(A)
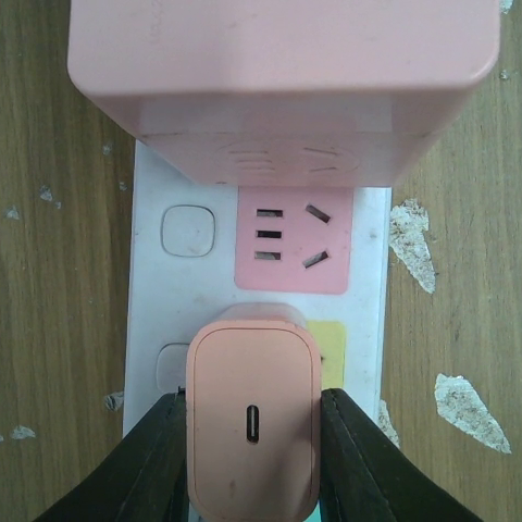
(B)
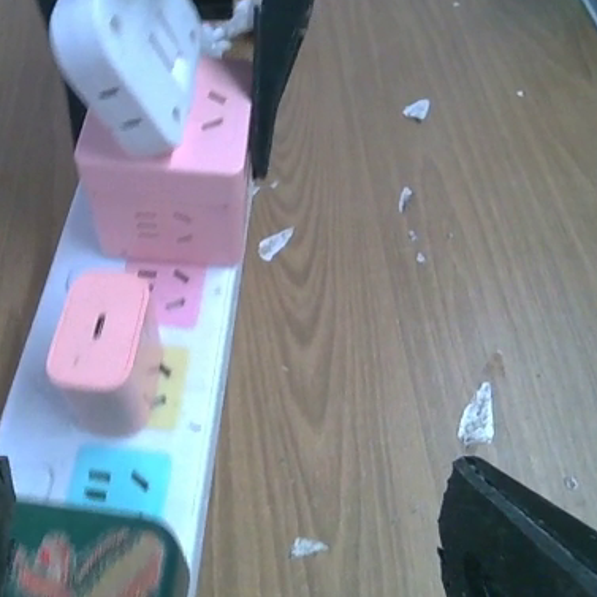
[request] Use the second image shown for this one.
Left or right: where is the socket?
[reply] Left
